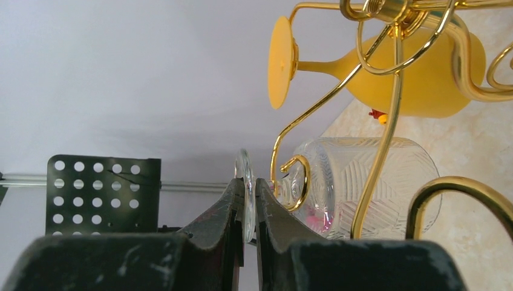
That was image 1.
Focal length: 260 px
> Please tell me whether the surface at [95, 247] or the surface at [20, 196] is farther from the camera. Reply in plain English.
The surface at [20, 196] is further.
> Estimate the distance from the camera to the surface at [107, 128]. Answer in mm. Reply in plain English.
684 millimeters.
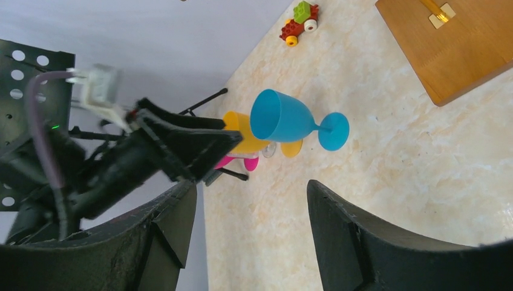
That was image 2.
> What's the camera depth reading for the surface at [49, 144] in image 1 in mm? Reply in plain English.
I'd estimate 719 millimeters.
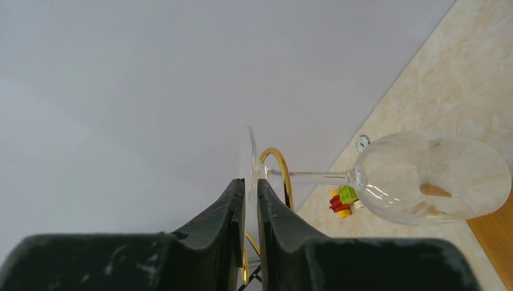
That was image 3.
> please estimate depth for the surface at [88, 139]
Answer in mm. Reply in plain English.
432 millimeters, roughly.
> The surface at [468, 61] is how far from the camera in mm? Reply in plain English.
The depth is 356 millimeters.
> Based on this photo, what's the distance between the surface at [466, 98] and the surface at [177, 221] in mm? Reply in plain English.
It comes to 679 millimeters.
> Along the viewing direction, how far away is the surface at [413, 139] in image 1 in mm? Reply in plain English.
473 millimeters from the camera.
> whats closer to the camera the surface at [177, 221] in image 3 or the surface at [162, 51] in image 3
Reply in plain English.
The closer one is the surface at [162, 51] in image 3.
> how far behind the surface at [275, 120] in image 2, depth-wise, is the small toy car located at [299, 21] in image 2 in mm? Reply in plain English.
That's about 131 millimeters.
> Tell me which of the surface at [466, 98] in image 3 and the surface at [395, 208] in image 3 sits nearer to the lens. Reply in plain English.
Going with the surface at [395, 208] in image 3.
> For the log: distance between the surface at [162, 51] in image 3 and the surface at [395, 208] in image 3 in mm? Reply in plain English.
approx 321 millimeters
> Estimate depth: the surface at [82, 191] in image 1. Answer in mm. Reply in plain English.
I'd estimate 624 millimeters.
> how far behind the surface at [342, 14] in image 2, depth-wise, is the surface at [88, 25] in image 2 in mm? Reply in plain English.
It's 141 millimeters deeper.
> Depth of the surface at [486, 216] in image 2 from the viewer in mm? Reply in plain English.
It's 302 millimeters away.
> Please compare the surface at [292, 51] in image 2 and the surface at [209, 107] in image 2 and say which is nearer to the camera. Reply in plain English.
The surface at [292, 51] in image 2, by the look of it.
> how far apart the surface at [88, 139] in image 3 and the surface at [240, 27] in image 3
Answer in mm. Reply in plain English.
Somewhere around 309 millimeters.
